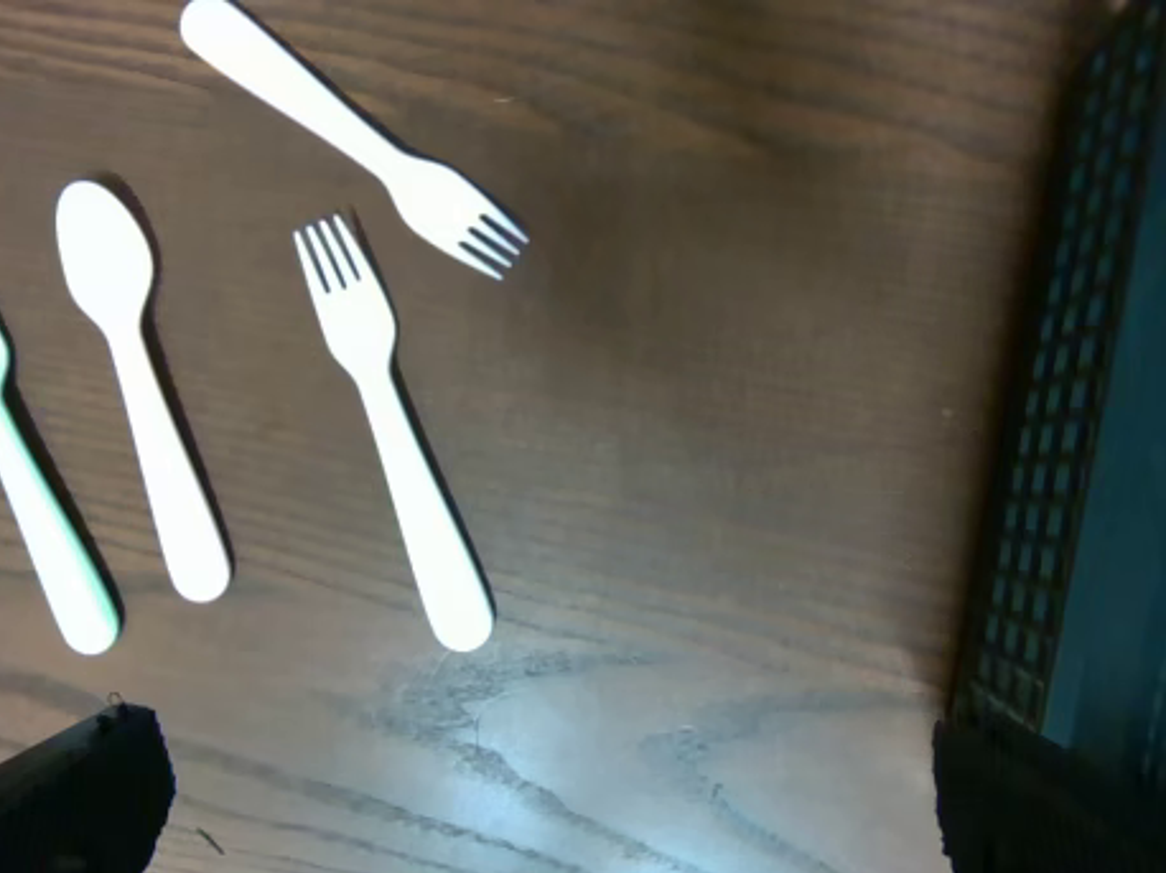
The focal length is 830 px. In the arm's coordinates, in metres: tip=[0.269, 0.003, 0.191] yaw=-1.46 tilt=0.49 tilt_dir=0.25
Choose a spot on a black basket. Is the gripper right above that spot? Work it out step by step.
Black basket: pixel (1154, 622)
Going straight down, the gripper lands at: (578, 570)
Offset right in the picture ≈ 0.196 m
Offset up in the picture ≈ -0.014 m
Picture right, in the arm's axes = (cos(yaw), sin(yaw)) = (cos(-1.46), sin(-1.46)) = (0.111, -0.994)
Picture up, in the arm's axes = (-sin(yaw), cos(yaw)) = (0.994, 0.111)
Move = offset right * picture right + offset up * picture up = 0.196 * (0.111, -0.994) + (-0.014) * (0.994, 0.111) = (0.008, -0.196) m
New position = tip + move = (0.269, 0.003) + (0.008, -0.196) = (0.277, -0.193) m
Length of the move = sqrt(0.008^2 + (-0.196)^2) = 0.196 m
Lined up (within 0.02 m)? 0.196 >= 0.02, so no
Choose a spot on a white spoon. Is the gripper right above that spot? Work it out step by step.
White spoon: pixel (108, 258)
Going straight down, the gripper lands at: (578, 570)
Offset right in the picture ≈ -0.178 m
Offset up in the picture ≈ 0.114 m
Picture right, in the arm's axes = (cos(yaw), sin(yaw)) = (cos(-1.46), sin(-1.46)) = (0.111, -0.994)
Picture up, in the arm's axes = (-sin(yaw), cos(yaw)) = (0.994, 0.111)
Move = offset right * picture right + offset up * picture up = -0.178 * (0.111, -0.994) + 0.114 * (0.994, 0.111) = (0.094, 0.190) m
New position = tip + move = (0.269, 0.003) + (0.094, 0.190) = (0.363, 0.193) m
Length of the move = sqrt(0.094^2 + 0.190^2) = 0.212 m
Lined up (within 0.02 m)? 0.212 >= 0.02, so no
